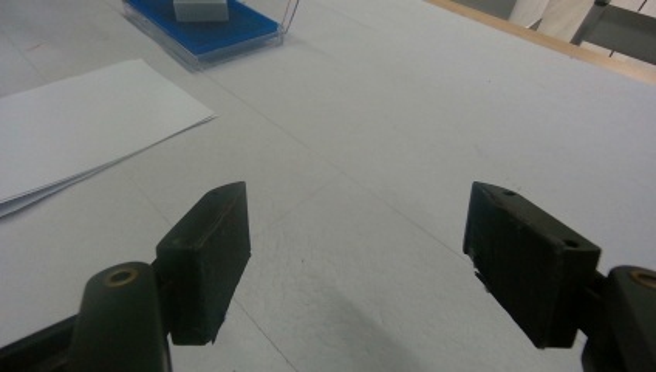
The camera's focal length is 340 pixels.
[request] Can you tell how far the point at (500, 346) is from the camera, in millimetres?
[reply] 140 mm.
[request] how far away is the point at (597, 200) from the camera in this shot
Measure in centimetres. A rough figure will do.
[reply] 20 cm.
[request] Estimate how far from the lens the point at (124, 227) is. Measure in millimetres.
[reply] 164 mm.
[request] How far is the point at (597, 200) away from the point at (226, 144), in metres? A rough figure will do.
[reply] 0.23 m.
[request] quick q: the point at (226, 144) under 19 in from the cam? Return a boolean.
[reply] True
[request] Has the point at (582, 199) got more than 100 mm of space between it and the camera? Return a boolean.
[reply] True
